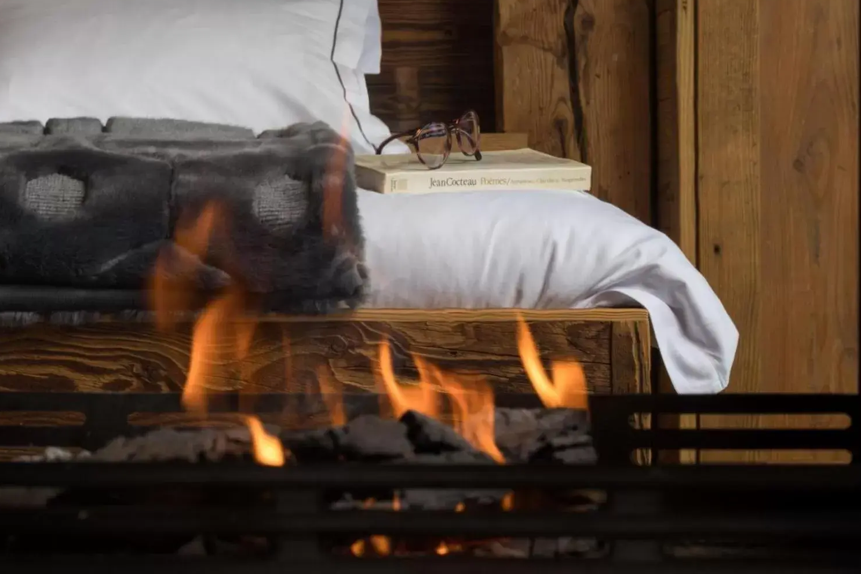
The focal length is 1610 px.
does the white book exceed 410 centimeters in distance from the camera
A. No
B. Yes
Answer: A.
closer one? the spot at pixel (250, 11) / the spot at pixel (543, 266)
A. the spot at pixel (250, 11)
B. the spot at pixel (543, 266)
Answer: B.
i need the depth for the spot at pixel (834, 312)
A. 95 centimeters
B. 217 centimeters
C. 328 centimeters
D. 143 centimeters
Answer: B.
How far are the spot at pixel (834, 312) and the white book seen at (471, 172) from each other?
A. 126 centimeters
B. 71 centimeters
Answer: B.
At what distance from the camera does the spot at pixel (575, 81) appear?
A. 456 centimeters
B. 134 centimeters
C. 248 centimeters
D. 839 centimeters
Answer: C.
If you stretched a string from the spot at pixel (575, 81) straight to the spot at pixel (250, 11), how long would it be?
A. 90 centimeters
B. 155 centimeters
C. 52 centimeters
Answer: C.
